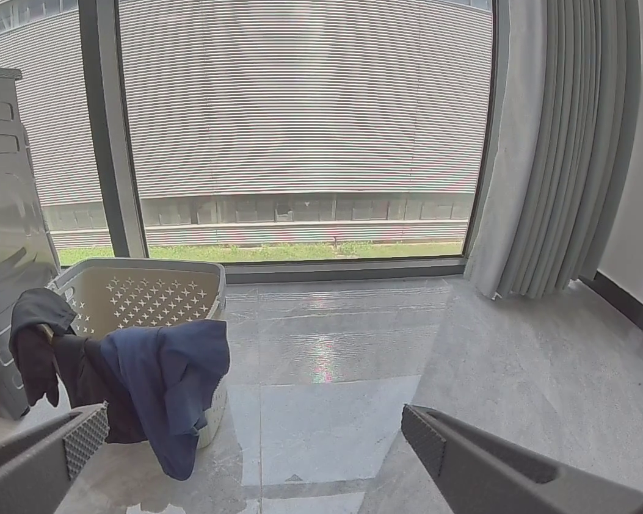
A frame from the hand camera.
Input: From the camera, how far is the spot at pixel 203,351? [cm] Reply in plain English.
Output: 43.9 cm.
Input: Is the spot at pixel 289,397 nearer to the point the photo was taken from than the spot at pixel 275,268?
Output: yes
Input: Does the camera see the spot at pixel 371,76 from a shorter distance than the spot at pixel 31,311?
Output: no
